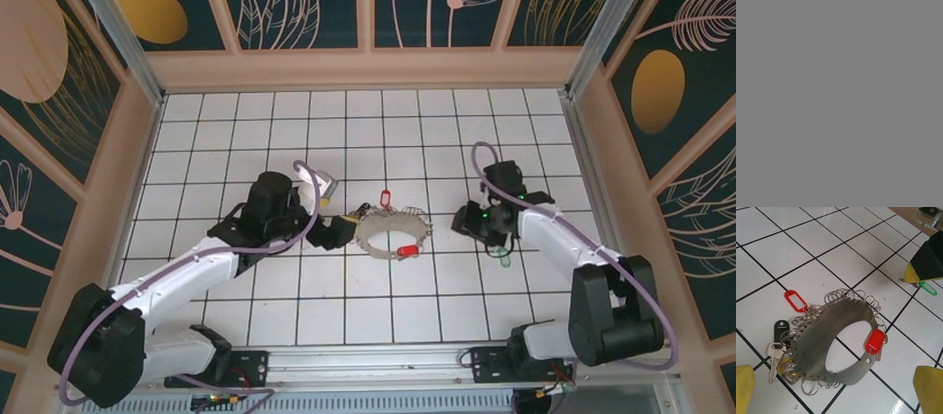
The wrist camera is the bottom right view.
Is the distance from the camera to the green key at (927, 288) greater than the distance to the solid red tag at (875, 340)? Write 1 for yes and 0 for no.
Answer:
1
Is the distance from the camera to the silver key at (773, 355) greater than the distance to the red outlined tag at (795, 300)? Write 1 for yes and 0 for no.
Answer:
0
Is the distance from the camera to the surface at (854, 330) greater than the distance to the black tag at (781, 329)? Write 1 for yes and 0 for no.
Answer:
1
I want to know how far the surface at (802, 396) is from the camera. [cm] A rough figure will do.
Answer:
21 centimeters.
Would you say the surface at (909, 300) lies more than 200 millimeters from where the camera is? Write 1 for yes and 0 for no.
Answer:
1
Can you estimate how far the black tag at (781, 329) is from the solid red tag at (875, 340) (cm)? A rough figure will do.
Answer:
~15 centimeters
